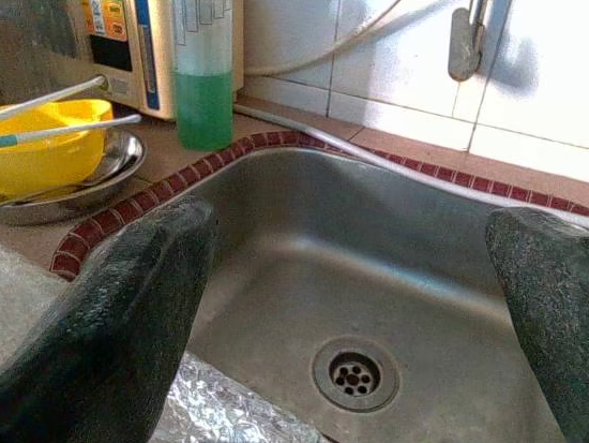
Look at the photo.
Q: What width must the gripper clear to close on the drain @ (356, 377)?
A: 84mm.
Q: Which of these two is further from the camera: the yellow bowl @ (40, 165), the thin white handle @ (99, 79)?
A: The thin white handle.
